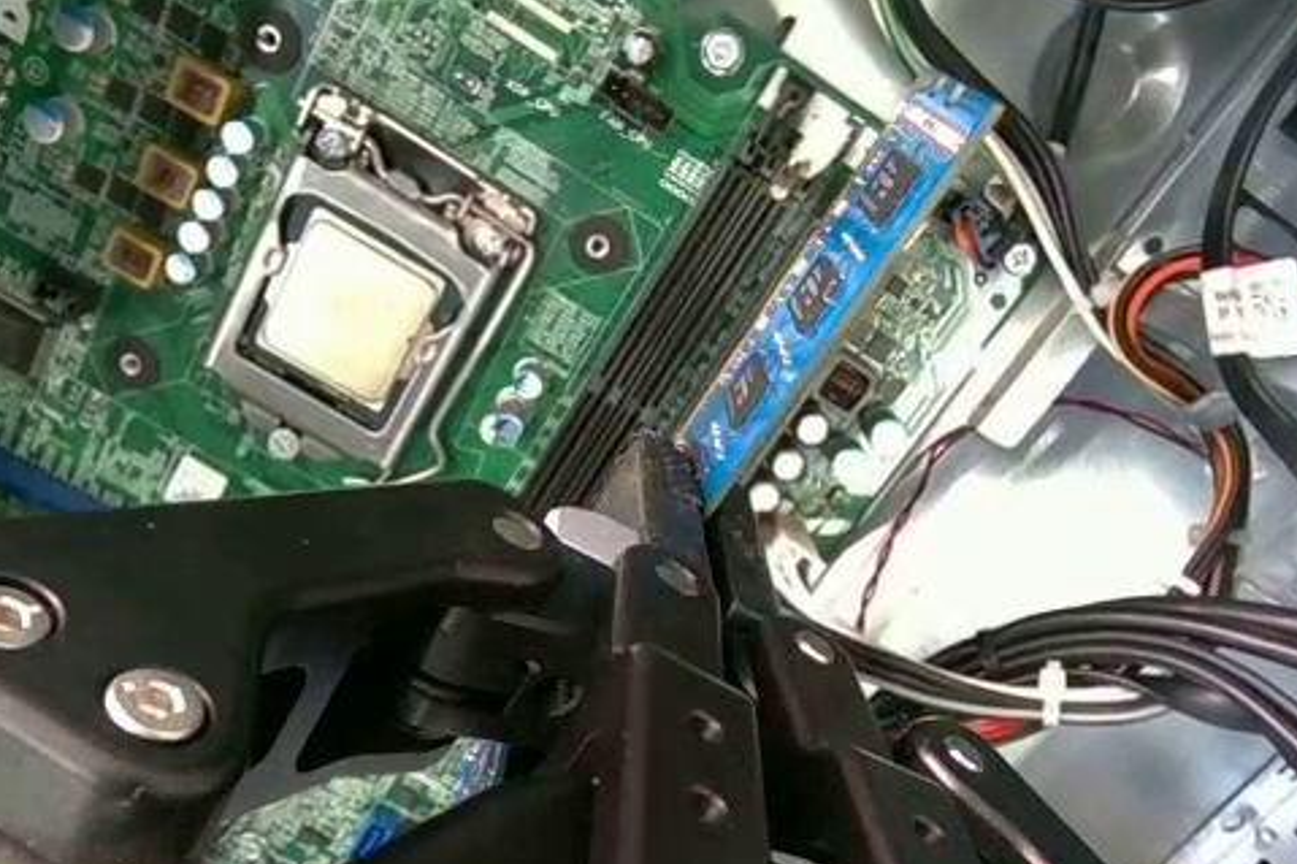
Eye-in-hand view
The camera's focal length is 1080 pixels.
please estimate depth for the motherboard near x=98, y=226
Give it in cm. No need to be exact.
~22 centimetres
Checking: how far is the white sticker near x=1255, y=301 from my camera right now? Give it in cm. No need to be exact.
~15 centimetres
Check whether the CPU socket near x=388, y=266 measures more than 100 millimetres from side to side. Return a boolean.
false
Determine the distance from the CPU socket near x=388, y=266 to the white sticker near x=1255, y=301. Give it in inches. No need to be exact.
~6 inches
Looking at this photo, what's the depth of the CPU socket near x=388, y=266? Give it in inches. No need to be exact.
~9 inches
